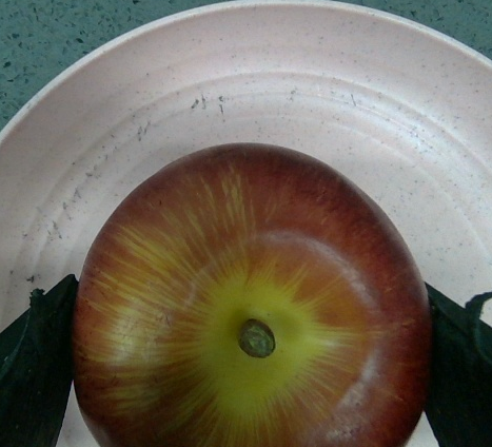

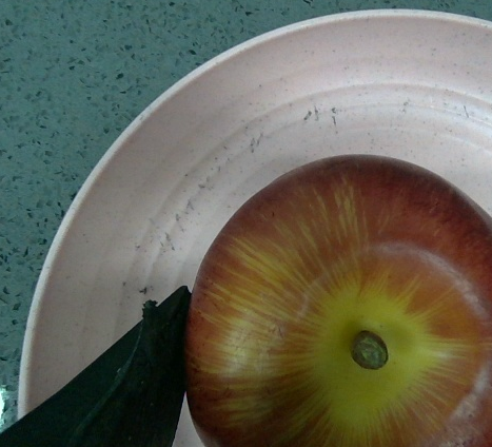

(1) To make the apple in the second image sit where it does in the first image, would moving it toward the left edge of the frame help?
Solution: yes
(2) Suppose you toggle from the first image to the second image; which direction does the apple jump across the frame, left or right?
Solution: right
